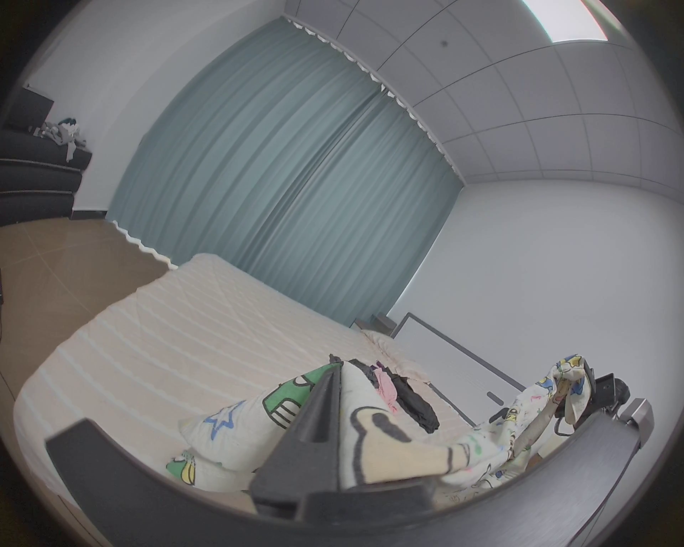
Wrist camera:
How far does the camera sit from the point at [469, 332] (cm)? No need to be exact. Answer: About 139 cm.
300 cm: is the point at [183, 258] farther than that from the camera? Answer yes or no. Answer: No
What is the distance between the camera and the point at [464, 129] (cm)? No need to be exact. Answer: The depth is 151 cm.
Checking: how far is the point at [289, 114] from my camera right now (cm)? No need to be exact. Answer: Roughly 137 cm from the viewpoint.
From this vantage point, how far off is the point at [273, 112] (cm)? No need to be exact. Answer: About 132 cm from the camera.
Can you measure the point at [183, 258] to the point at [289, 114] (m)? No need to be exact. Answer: The distance is about 1.67 m.
